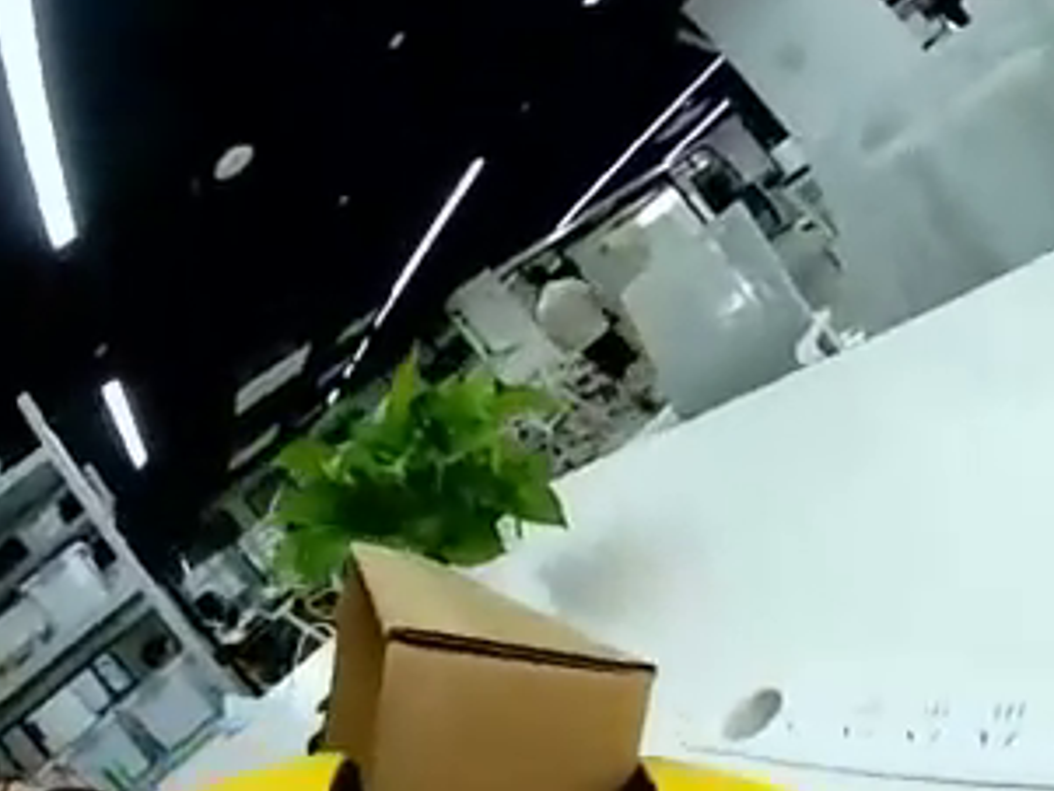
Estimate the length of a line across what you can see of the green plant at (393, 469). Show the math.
Physical size ≈ 26.0 cm
Edges: (291, 485), (533, 448)
Size in the image = √((533 − 291)² + (485 − 448)²) = 245 px
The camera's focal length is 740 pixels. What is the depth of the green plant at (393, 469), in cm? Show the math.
Depth = focal length × physical size ÷ size in the image = 740 × 26.0 ÷ 245 = 78.5 cm
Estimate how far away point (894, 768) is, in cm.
26.8
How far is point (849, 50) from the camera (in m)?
4.43
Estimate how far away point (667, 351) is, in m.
1.85
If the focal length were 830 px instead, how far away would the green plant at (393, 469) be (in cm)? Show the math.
Depth = focal length × physical size ÷ size in the image = 830 × 26.0 ÷ 245 = 88.1 cm
